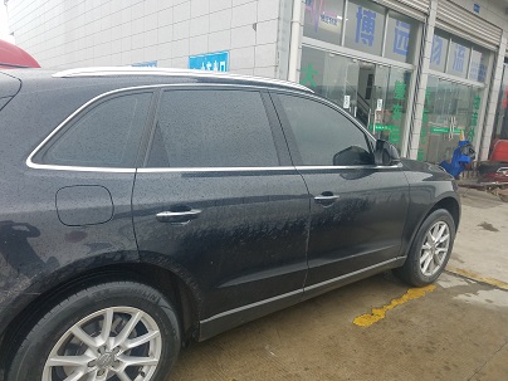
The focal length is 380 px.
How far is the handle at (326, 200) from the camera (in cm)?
226.5
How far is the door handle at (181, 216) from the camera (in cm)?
166.7
